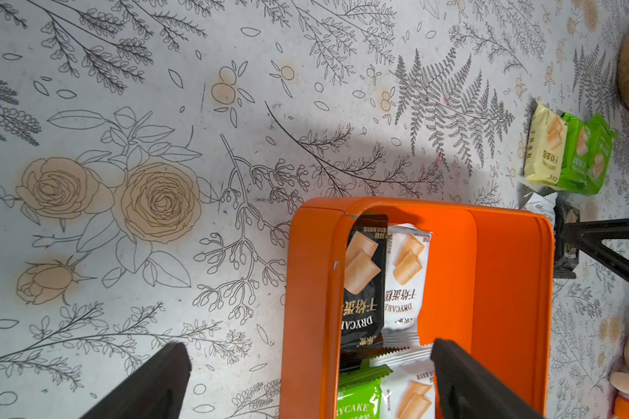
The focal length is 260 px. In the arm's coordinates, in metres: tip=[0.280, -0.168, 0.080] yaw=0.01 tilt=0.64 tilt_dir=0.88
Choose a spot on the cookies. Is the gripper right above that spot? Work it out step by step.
Cookies: at (406, 275)
Going straight down, the gripper lands at: (252, 292)
Offset right in the picture ≈ 0.105 m
Offset up in the picture ≈ 0.003 m
Picture right, in the arm's axes = (cos(yaw), sin(yaw)) = (cos(0.01), sin(0.01)) = (1.000, 0.010)
Picture up, in the arm's axes = (-sin(yaw), cos(yaw)) = (-0.010, 1.000)
Move = offset right × picture right + offset up × picture up = 0.105 × (1.000, 0.010) + 0.003 × (-0.010, 1.000) = (0.105, 0.004) m
New position = tip + move = (0.280, -0.168) + (0.105, 0.004) = (0.385, -0.164) m
Length of the move = √(0.105² + 0.004²) = 0.105 m
Lined up (within 0.02 m)? 0.105 ≥ 0.02, so no
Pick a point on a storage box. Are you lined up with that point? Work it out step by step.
Storage box: at (510, 291)
Going straight down, the gripper lands at: (252, 292)
Offset right in the picture ≈ 0.206 m
Offset up in the picture ≈ -0.017 m
Picture right, in the arm's axes = (cos(yaw), sin(yaw)) = (cos(0.01), sin(0.01)) = (1.000, 0.010)
Picture up, in the arm's axes = (-sin(yaw), cos(yaw)) = (-0.010, 1.000)
Move = offset right × picture right + offset up × picture up = 0.206 × (1.000, 0.010) + (-0.017) × (-0.010, 1.000) = (0.206, -0.015) m
New position = tip + move = (0.280, -0.168) + (0.206, -0.015) = (0.486, -0.183) m
Length of the move = √(0.206² + (-0.015)²) = 0.207 m
Lined up (within 0.02 m)? 0.207 ≥ 0.02, so no
